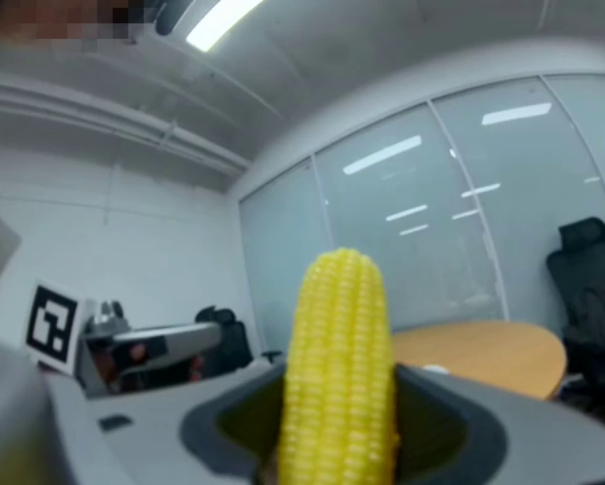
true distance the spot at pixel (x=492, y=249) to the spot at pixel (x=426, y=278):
46 centimetres
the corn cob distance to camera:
7 centimetres
